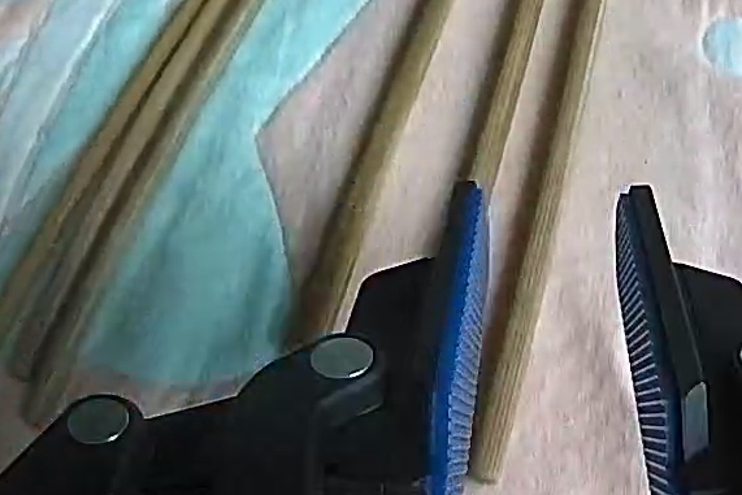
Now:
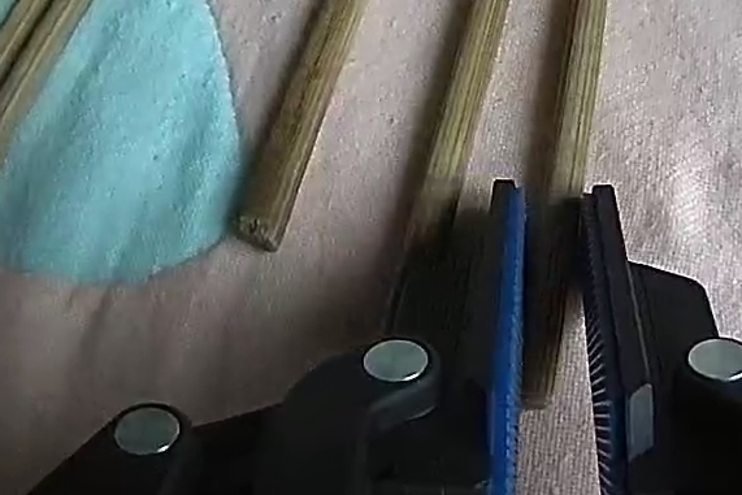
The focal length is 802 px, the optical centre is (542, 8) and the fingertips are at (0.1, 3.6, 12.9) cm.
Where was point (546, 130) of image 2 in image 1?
[510, 282]
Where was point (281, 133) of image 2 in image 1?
[321, 279]
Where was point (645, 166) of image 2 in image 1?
[593, 311]
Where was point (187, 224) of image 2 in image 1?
[252, 346]
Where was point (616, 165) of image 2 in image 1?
[571, 308]
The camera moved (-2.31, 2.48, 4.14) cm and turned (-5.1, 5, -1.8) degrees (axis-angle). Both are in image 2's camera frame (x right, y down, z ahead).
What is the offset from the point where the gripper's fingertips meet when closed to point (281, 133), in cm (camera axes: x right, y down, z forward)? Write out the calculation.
Match in image 1: (321, 279)
Lens distortion: too large to triangulate
Depth ≈ 13.6 cm
Right of the camera ≈ -4.6 cm
Down from the camera ≈ 2.2 cm
From the fingertips = (right, down, depth) - fingertips = (-4.6, 2.2, 13.6) - (0.1, 3.6, 12.9) = (-4.7, -1.4, 0.7) cm
Between the fingers? maybe
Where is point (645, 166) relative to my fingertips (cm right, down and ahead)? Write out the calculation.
Match in image 1: (593, 311)
Lens distortion: large, but it has little effect on this depth
Corrected for the turn = (593, 311) rotated by (5.1, -5, 1.8) degrees = (514, 232)
Parallax in x = 514 - 645 = -131 px
Pixels from centre = 514 - 542 = -28 px
Depth = (focal length × move right - pixels from centre × move ahead) / parallax = (802 × (-2.31) - (-28) × 4.14) / (-131) = (-1852.62 - (-115.92)) / (-131) = -1736.7 / (-131) = 13.3 cm
Right of the camera = (x - centre x) × depth / focal length = (645 - 542) × 13.3 / 802 = 1.7 cm
Down from the camera = (y - centre y) × depth / focal length = (166 - 8) × 13.3 / 802 = 2.6 cm
From the fingertips = (right, down, depth) - fingertips = (1.7, 2.6, 13.3) - (0.1, 3.6, 12.9) = (1.6, -1.0, 0.4) cm
Between the fingers? maybe
